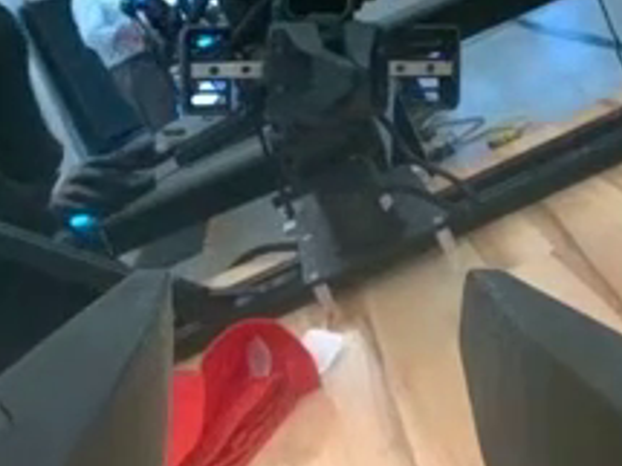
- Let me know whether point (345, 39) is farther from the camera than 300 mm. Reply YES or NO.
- YES
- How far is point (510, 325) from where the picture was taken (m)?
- 0.093 m
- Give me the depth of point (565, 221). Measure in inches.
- 28.3 in
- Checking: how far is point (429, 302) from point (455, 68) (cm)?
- 17.3 cm
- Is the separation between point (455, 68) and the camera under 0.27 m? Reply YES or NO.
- NO
